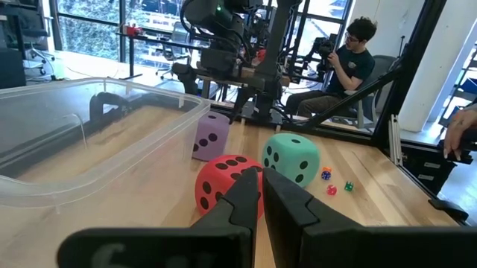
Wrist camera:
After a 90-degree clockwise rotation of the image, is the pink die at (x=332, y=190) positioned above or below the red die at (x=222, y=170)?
Below
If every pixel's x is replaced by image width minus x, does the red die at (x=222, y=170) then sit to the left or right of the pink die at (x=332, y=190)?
Right
